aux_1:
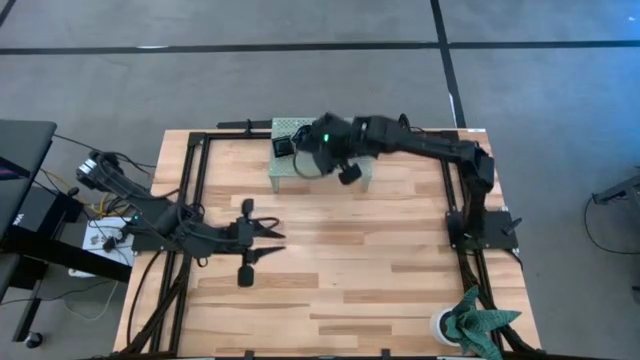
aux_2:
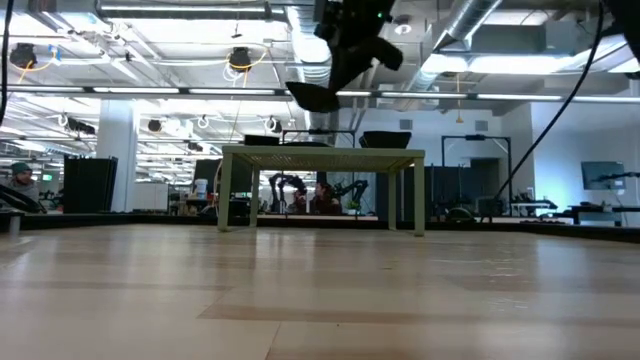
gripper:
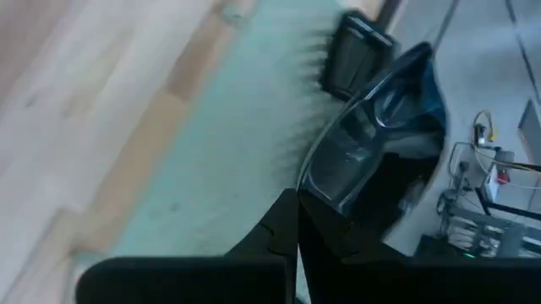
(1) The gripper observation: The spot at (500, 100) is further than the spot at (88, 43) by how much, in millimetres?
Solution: 2613mm
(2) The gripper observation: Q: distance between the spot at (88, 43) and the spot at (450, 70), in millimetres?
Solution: 2642mm
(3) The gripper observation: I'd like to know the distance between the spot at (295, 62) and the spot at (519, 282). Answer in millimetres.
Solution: 210mm
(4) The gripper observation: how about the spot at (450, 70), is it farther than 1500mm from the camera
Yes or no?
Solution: yes
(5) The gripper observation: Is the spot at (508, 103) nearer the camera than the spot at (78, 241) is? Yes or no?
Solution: no
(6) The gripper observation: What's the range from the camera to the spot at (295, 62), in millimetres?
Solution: 223mm
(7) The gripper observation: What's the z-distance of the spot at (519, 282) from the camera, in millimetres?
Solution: 35mm
